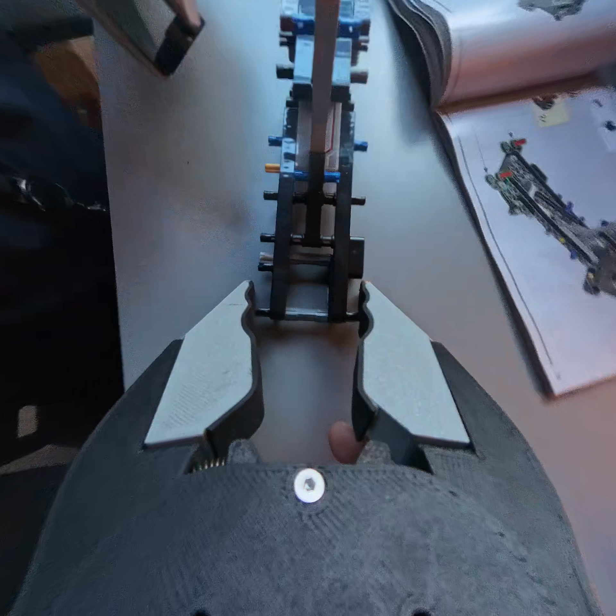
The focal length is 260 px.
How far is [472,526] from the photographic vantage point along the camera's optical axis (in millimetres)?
45

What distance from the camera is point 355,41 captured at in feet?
0.394

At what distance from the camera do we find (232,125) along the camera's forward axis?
0.176 metres

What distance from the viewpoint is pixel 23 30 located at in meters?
0.288

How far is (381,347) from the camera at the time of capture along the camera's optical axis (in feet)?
0.292

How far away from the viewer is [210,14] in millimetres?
193

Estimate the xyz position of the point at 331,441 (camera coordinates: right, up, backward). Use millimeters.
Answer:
(13, -71, -137)

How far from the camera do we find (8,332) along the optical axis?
175mm

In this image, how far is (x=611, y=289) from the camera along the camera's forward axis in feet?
0.521

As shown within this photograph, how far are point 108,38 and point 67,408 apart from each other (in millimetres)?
302

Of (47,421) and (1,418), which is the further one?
(47,421)

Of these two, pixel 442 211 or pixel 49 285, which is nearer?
pixel 442 211

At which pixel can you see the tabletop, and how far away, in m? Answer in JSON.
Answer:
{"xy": [186, 186], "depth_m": 0.167}

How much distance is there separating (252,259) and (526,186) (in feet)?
0.608

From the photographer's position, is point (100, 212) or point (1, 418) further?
point (100, 212)

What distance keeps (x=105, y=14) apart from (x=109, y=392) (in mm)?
293

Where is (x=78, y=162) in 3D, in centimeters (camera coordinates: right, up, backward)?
(-19.5, 12.4, -21.9)

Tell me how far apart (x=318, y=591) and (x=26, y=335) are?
0.828 feet
